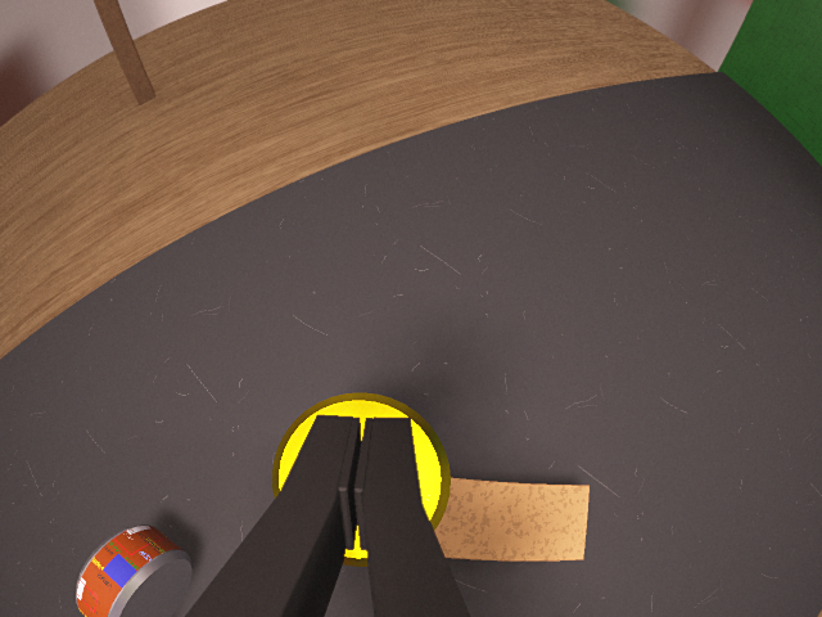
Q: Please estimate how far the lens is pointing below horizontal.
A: 63 deg
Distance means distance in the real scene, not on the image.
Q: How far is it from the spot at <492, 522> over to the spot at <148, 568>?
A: 199 mm
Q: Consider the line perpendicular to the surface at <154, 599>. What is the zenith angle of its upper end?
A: 90 deg
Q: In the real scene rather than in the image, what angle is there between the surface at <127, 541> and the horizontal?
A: 58 deg
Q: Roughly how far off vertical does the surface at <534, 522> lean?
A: 90 deg
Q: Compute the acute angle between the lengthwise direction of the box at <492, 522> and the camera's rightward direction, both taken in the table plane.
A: 8 deg
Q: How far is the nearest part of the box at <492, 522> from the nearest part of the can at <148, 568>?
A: 151 mm
